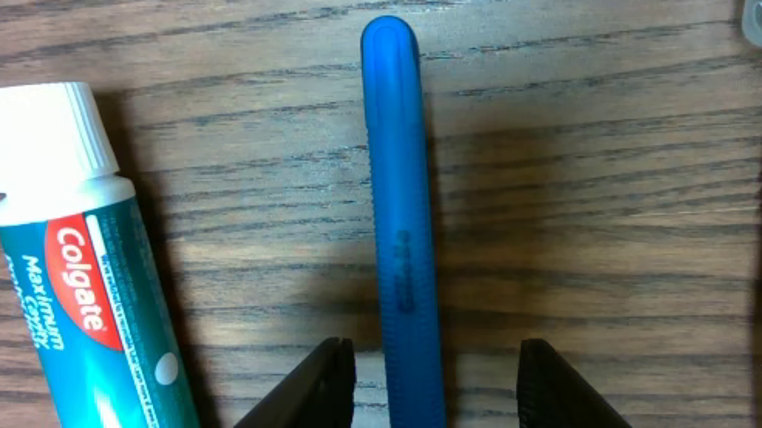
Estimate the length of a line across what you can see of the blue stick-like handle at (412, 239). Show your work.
Physical size: about 1.1 cm
Opposite edges: (375, 243), (434, 238)
Apparent size = sqrt((434 - 375)^2 + (243 - 238)^2) = 59 px
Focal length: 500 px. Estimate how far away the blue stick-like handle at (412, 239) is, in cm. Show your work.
Depth = focal length * physical size / apparent size = 500 * 1.1 / 59 = 9.3 cm
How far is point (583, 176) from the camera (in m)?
0.101
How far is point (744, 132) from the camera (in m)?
0.099
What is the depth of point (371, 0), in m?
0.097
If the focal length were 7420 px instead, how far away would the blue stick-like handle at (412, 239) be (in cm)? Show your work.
Depth = focal length * physical size / apparent size = 7420 * 1.1 / 59 = 138.3 cm
